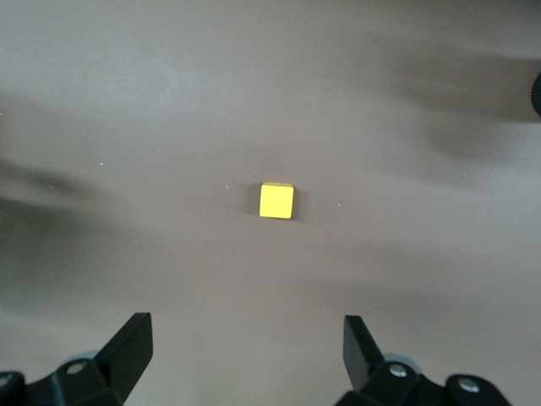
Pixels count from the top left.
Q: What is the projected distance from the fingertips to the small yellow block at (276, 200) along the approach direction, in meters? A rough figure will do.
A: 0.35 m.
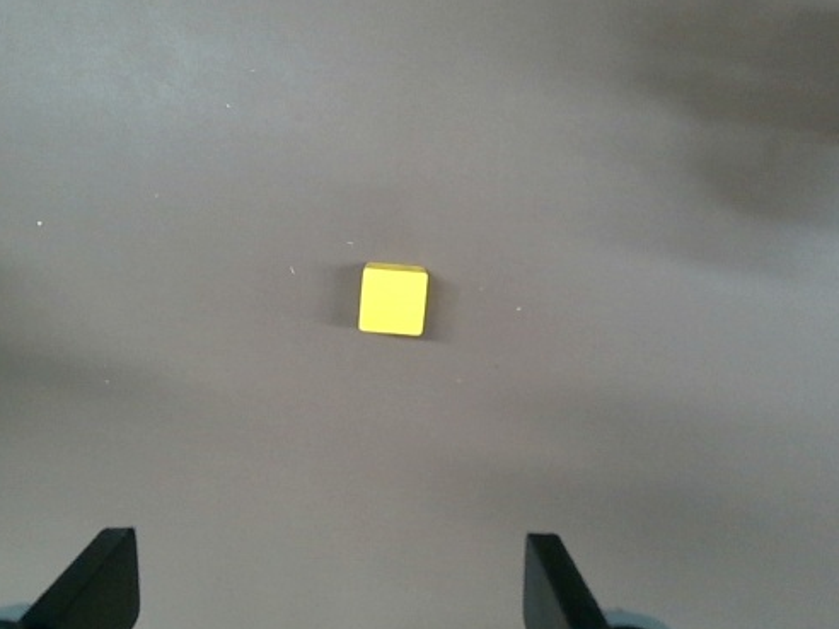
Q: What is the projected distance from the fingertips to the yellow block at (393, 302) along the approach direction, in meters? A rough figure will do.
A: 0.35 m.
